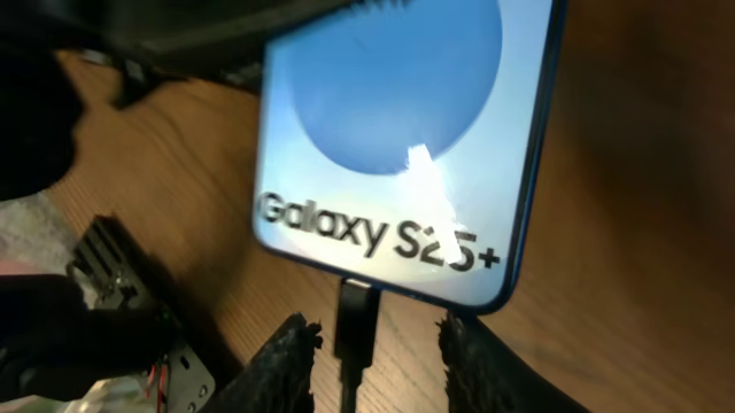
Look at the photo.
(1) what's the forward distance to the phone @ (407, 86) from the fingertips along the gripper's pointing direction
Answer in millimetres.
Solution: about 15 mm
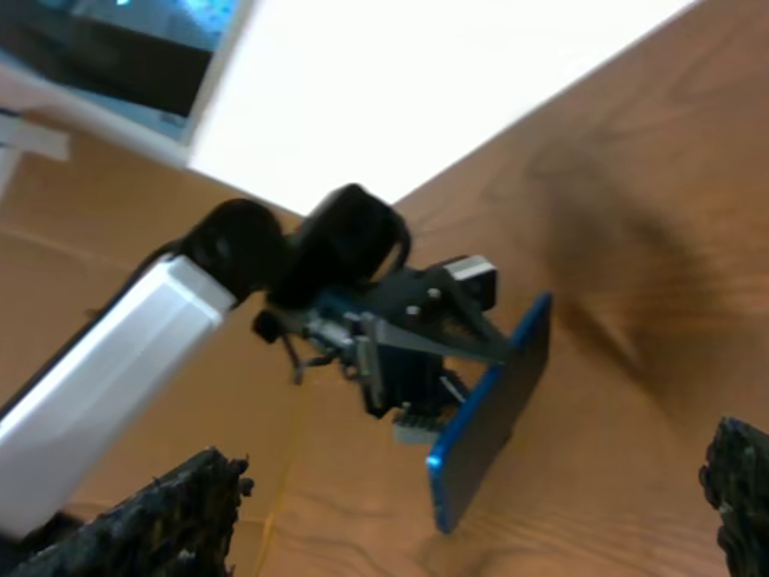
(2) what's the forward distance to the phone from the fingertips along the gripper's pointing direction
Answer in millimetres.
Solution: about 170 mm
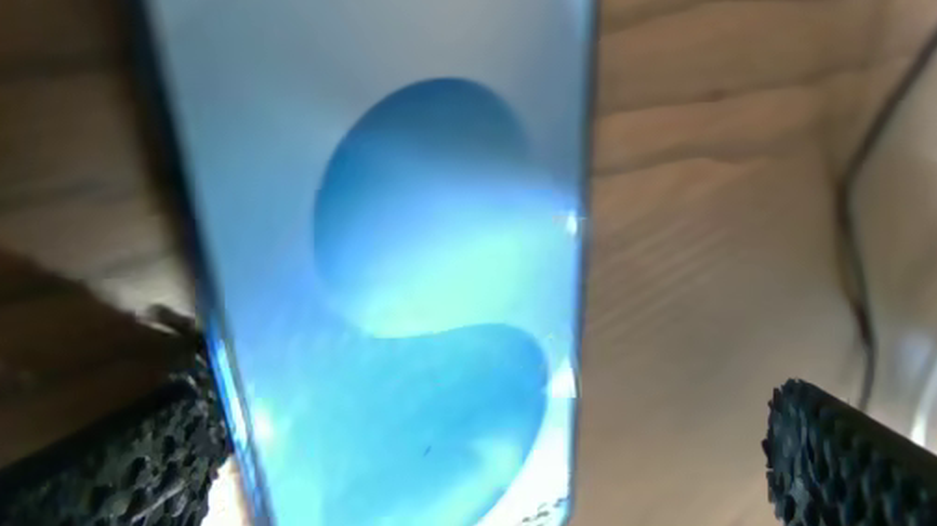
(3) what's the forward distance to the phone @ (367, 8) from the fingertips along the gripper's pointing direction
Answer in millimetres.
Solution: about 22 mm
